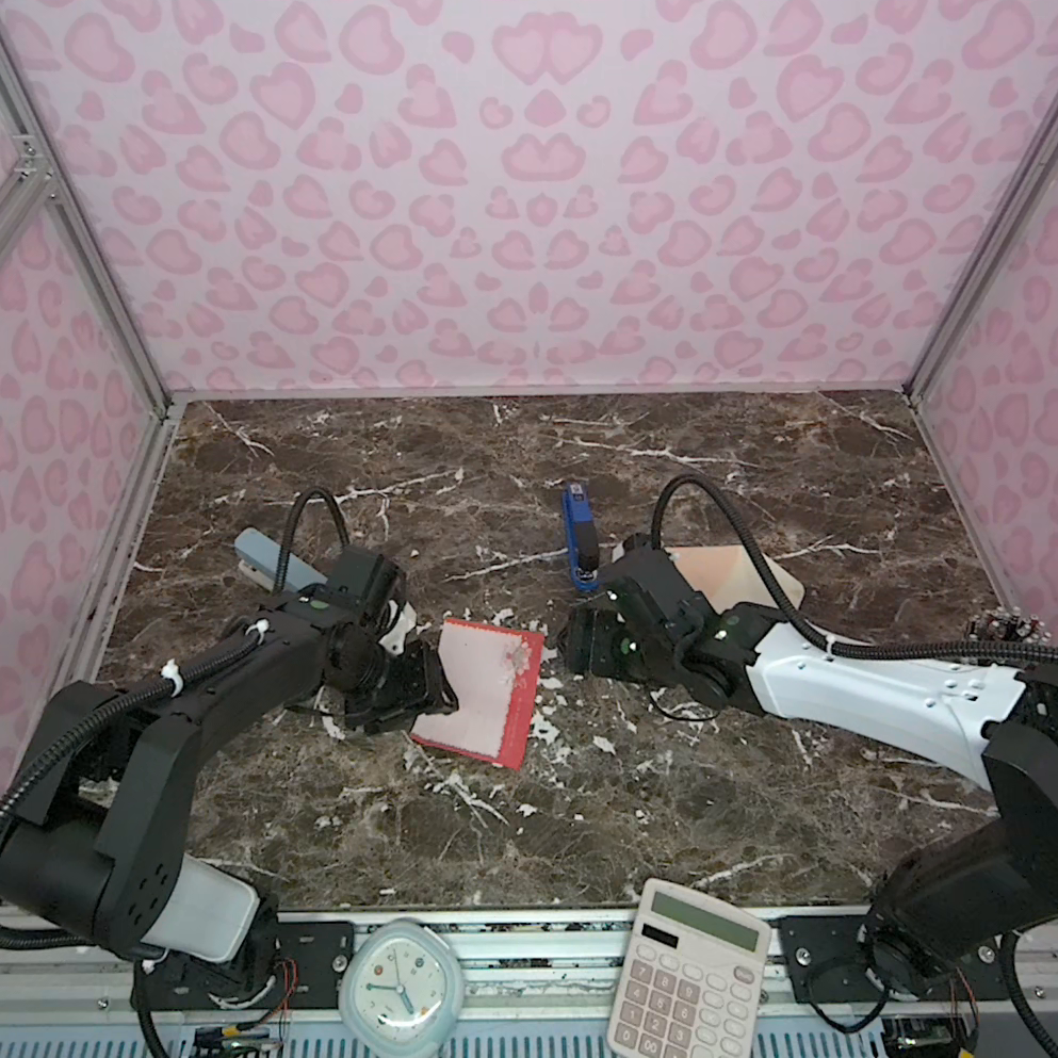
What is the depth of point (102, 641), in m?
0.983
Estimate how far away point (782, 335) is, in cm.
119.8
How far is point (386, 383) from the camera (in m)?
1.259
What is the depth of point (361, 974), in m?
0.719
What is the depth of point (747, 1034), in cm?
69.7
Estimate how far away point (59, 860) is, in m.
0.441
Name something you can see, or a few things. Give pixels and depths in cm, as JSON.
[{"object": "white calculator", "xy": [690, 980], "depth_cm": 72.1}, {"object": "white round clock", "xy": [402, 986], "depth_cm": 71.3}, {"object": "aluminium base rail", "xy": [535, 969], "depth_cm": 75.5}]
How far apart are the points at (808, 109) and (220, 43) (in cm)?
67.6
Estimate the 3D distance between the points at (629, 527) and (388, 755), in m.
0.422
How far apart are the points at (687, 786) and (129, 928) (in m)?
0.585
